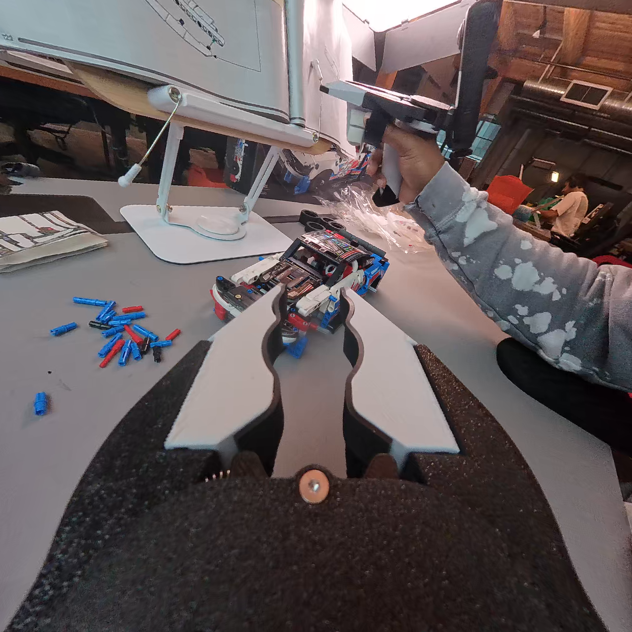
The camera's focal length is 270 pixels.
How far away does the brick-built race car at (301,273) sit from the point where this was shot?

29.6 cm

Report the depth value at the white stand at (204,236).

38.9 cm

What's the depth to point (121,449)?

6.2 cm

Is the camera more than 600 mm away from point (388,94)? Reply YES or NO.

NO

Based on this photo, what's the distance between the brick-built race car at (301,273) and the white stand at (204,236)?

18.7 cm

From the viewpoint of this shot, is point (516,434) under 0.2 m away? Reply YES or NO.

NO

